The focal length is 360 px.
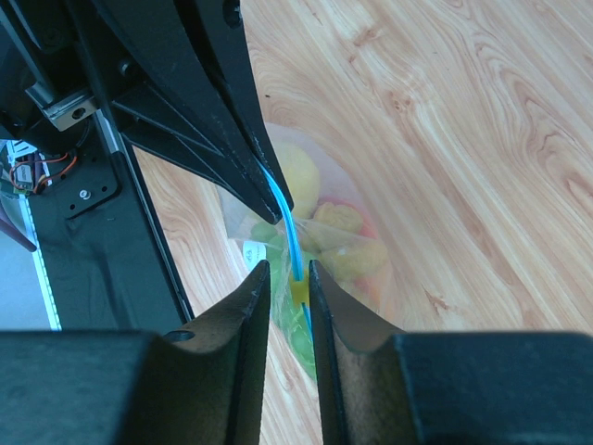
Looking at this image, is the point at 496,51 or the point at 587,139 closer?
the point at 587,139

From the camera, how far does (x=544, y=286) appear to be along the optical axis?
29.1 centimetres

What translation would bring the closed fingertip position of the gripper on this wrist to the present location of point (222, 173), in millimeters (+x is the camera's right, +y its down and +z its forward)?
(-28, -40, 3)

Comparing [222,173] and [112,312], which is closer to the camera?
[222,173]

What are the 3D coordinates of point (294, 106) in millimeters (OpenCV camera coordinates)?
(2, -120, 375)

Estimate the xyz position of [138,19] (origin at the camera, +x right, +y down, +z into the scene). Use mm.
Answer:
(-40, -53, 93)

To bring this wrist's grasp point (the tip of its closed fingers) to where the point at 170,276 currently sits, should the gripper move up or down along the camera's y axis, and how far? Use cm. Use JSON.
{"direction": "down", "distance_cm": 3.4}

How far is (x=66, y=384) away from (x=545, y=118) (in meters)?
0.402

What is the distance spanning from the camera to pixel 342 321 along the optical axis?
84 mm

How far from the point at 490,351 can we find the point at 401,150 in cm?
33.0

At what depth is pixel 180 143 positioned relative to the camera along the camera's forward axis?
0.157m

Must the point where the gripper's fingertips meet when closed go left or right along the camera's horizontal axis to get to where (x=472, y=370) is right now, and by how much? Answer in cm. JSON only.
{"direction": "right", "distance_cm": 1.7}

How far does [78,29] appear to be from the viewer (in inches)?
3.95

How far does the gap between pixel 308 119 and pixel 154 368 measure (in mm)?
356

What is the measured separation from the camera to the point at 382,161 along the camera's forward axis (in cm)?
34.3

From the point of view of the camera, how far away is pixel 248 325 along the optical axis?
0.275 ft

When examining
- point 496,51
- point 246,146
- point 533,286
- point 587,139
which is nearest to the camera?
point 246,146

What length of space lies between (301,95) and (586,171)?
270mm

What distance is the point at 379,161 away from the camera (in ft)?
1.126

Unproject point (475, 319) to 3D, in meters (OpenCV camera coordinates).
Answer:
(0.151, 0.081, 0.294)

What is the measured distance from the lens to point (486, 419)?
0.030 meters

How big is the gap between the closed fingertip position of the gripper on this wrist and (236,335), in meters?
0.076

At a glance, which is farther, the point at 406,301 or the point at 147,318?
the point at 147,318

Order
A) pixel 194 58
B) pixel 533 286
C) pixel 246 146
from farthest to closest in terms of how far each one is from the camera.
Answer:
pixel 533 286, pixel 246 146, pixel 194 58

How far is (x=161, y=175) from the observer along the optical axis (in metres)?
0.383

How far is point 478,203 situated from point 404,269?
89mm

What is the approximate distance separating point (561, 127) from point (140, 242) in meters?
0.415
